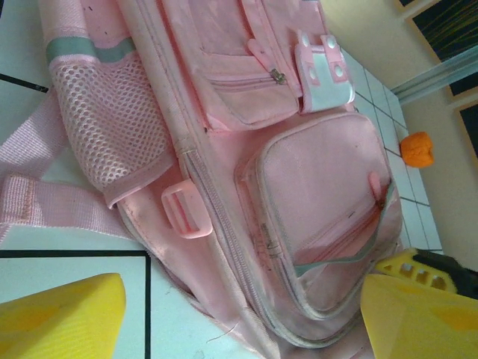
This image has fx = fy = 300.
### Is the glossy pink plastic buckle at pixel 184,207 more than 4cm wide, edge to edge?
No.

### How far apart, point to point, are the glossy pink plastic buckle at pixel 184,207 and the pink strap at pixel 32,202? Reply in plain English.
8.3cm

